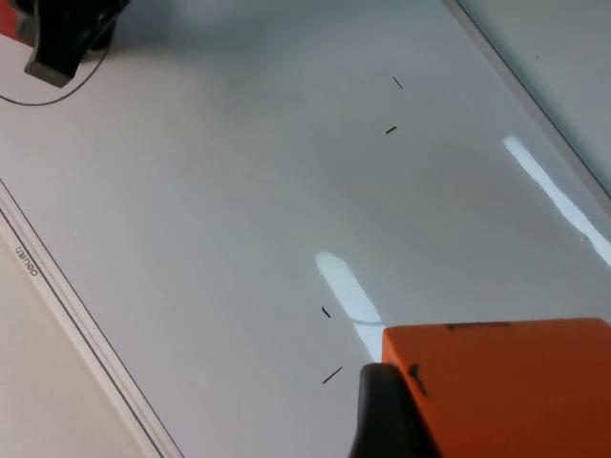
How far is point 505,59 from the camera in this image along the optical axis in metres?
0.498

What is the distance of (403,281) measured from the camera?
42.1cm

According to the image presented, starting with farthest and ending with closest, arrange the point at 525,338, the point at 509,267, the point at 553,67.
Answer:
the point at 553,67
the point at 509,267
the point at 525,338

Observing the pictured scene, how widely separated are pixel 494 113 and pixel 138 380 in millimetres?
335

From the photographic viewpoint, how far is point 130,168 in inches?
16.02

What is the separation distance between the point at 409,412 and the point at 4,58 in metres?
0.421

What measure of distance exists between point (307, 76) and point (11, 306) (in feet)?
0.861

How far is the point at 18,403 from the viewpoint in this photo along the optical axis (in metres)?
0.361

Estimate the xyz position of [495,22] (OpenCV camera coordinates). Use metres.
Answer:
(0.160, -0.186, 0.507)

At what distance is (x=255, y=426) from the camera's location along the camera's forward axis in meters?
0.378

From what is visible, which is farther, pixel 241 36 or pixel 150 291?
pixel 241 36

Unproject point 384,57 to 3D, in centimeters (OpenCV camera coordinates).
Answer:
(6.0, -14.5, 46.7)

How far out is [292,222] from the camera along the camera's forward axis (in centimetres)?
41.7

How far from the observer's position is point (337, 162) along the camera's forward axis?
43.6 centimetres

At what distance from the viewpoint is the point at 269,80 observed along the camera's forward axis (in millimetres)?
443

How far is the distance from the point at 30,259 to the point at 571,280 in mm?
384

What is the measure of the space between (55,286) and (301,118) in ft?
0.680

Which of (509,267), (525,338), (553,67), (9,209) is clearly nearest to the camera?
(525,338)

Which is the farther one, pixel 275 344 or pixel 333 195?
pixel 333 195

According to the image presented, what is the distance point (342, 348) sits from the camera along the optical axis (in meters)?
0.400

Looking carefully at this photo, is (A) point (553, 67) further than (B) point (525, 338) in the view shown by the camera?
Yes

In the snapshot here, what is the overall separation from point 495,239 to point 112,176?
28.2 cm

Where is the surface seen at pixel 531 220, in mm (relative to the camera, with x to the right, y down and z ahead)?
(171, -14, 453)
